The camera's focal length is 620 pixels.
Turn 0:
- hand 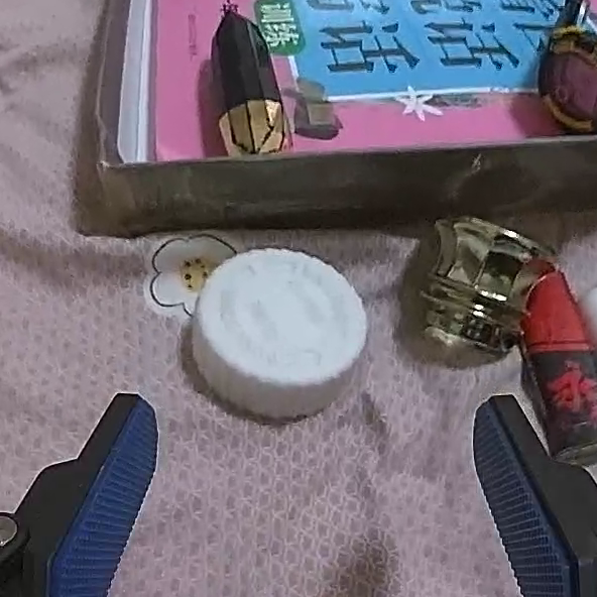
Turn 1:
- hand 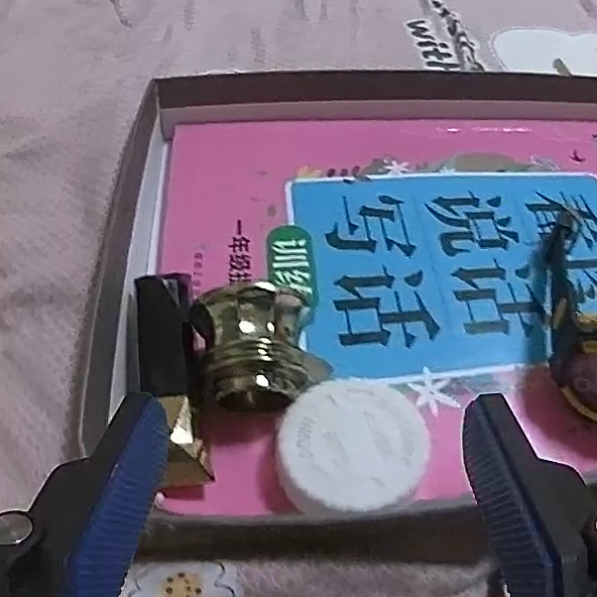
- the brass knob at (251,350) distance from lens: 8 in.
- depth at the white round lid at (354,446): 8 in.
